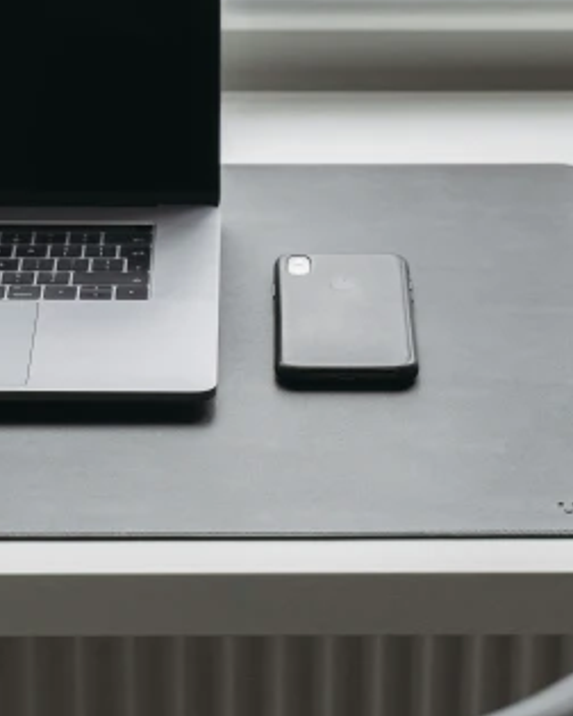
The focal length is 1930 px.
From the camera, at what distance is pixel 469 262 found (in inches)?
48.7

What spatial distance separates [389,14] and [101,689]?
595 mm

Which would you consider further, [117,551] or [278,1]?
[278,1]

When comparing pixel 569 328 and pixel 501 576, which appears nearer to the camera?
pixel 501 576

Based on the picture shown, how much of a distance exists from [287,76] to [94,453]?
0.61 meters

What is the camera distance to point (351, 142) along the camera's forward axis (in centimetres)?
142

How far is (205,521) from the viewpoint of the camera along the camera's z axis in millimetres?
989

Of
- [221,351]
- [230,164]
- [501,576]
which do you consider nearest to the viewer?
[501,576]

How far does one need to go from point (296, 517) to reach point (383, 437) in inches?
3.7

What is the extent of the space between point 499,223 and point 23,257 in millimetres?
320

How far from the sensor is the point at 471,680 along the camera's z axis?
1563mm

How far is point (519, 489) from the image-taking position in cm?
102

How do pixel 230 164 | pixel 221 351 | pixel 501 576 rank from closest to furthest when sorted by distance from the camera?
pixel 501 576
pixel 221 351
pixel 230 164

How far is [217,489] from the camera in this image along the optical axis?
102cm

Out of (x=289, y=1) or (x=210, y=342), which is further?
(x=289, y=1)

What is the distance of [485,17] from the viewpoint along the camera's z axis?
1549mm

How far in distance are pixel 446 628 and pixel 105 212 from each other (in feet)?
1.33

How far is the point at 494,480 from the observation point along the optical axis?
1.02 meters

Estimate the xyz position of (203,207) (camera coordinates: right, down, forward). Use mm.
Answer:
(-54, -97, 1244)

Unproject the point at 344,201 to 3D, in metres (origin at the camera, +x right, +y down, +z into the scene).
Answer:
(0.04, -0.11, 1.31)

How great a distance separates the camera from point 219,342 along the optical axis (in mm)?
1144

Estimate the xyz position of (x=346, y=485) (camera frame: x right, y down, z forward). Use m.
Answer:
(0.03, 0.07, 1.02)

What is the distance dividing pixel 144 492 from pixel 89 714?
2.05 ft
